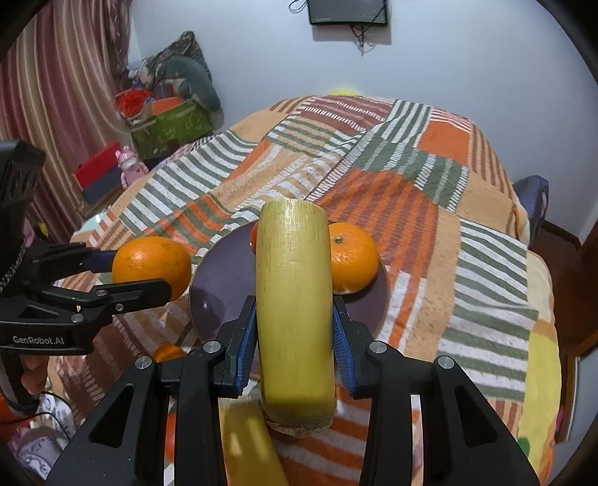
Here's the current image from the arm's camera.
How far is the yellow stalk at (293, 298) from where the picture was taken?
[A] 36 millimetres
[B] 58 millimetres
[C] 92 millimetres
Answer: C
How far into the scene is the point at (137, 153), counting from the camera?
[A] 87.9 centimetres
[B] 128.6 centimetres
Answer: B
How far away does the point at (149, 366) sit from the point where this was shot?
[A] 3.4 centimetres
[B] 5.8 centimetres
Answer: B
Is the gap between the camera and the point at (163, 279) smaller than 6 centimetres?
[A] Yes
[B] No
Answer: B
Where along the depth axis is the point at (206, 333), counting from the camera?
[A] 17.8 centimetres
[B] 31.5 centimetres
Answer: A
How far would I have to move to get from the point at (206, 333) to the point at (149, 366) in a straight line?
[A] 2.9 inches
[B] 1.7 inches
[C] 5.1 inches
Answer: C
